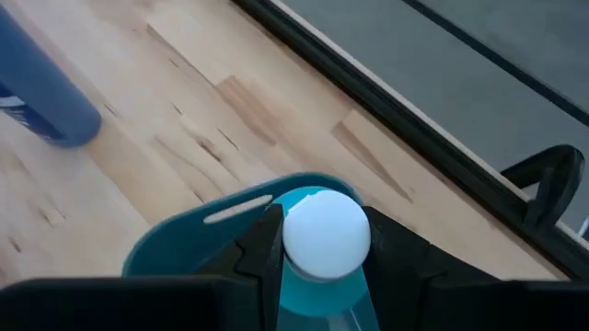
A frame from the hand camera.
**Question:** If the camera may only move in a straight line, which of the tall blue bottle near (43, 101) or the white cap near (326, 228) is the longer trip to bump?
**Answer:** The tall blue bottle

**Question:** With fake shallow focus locked on the nearest part of the scene, which of the white cap near (326, 228) or the tall blue bottle near (43, 101) would look crisper?
**Answer:** The white cap

**Question:** Which is horizontally closer to the right edge of the image, the tall blue bottle near (43, 101) or the white cap near (326, 228)?
**Answer:** The white cap

**Question:** If each object's y is its pixel distance from the top edge of the image, which is nearer zero, the white cap near (326, 228) or the tall blue bottle near (43, 101)?
**Answer:** The tall blue bottle

**Question:** If the arm must approach the white cap near (326, 228) from the side without crossing over the tall blue bottle near (43, 101) in the image, should it come from the left or right?
**Answer:** Right

